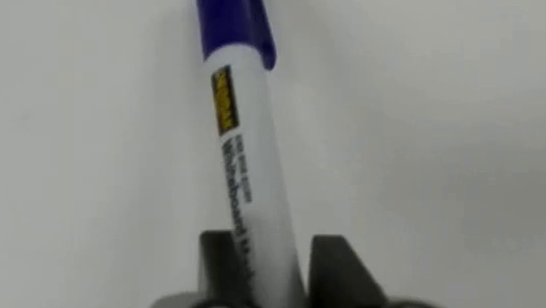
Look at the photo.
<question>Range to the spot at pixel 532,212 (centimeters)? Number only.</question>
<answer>24.9</answer>
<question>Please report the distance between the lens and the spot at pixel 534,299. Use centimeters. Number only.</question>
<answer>25.1</answer>
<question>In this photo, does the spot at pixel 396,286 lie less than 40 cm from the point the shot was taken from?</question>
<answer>Yes</answer>
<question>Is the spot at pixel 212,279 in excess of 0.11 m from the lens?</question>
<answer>Yes</answer>
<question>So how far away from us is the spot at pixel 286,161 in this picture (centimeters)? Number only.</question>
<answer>24.6</answer>
